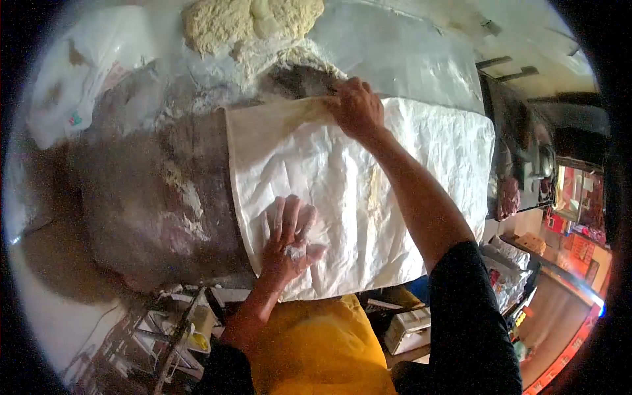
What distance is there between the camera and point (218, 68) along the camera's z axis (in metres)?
0.349

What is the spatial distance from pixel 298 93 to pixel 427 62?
1.299ft

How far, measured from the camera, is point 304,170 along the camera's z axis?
40.8 cm

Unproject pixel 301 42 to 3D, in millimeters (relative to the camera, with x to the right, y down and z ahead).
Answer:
(-21, -354, 350)

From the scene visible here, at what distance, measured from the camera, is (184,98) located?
353 mm

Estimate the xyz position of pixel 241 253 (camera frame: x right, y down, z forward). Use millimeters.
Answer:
(-154, 117, 421)

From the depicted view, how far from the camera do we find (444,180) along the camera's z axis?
45.6cm

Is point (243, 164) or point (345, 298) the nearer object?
point (243, 164)

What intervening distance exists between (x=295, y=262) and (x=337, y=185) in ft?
0.598

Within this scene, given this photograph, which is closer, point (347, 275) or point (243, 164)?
point (243, 164)

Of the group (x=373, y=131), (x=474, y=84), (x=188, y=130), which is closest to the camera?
(x=373, y=131)

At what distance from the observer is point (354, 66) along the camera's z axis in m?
0.391

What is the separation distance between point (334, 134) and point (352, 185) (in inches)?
4.46

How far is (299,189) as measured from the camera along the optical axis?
0.423 m

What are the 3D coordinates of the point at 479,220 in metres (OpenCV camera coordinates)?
(0.559, 0.065, 0.496)

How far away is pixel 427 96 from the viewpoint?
42.5cm

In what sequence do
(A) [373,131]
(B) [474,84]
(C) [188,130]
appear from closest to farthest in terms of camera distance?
(A) [373,131] → (C) [188,130] → (B) [474,84]

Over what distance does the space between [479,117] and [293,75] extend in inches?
22.29

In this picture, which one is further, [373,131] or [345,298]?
[345,298]

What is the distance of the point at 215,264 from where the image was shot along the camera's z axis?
0.427 metres

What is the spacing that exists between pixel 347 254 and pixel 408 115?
361 millimetres

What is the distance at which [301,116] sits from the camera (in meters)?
0.389

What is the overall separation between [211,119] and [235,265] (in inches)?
12.97
